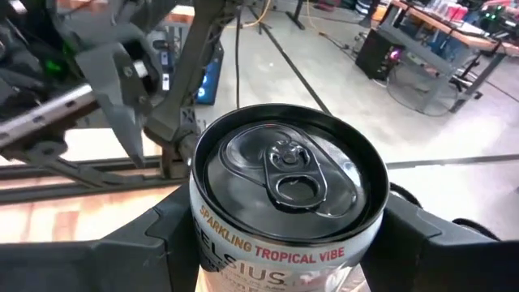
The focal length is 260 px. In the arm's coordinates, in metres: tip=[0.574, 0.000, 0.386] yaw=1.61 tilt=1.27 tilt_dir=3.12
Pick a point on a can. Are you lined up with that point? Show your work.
Can: pixel (289, 182)
Where the gripper would land, going straight down: (283, 187)
Gap right in the image ≈ -0.008 m, ignoring height (the point only appears right of the landing spot because of the viewpoint)
Gap up in the image ≈ -0.026 m
Image right, in the arm's axes = (cos(yaw), sin(yaw)) = (cos(1.61), sin(1.61)) = (-0.039, 0.999)
Image up, in the arm's axes = (-sin(yaw), cos(yaw)) = (-0.999, -0.039)
Move = gap right · image right + gap up · image up = -0.008 · (-0.039, 0.999) + (-0.026) · (-0.999, -0.039) = (0.026, -0.007) m
New position = tip + move = (0.574, 0.000) + (0.026, -0.007) = (0.600, -0.007) m
Length of the move = √(0.026² + (-0.007)²) = 0.027 m
Lined up (within 0.02 m)? 0.027 ≥ 0.02, so no
